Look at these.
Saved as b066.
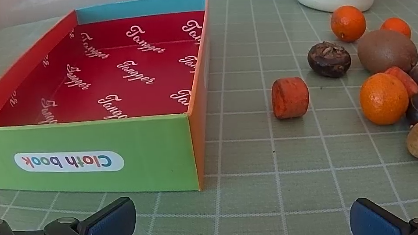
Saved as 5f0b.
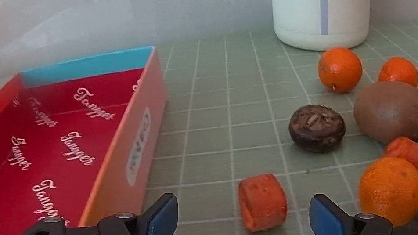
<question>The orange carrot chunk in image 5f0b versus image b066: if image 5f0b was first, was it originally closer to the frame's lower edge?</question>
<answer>Yes.</answer>
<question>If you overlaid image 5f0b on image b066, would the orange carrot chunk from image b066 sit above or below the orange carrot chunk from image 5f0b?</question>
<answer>Above.</answer>
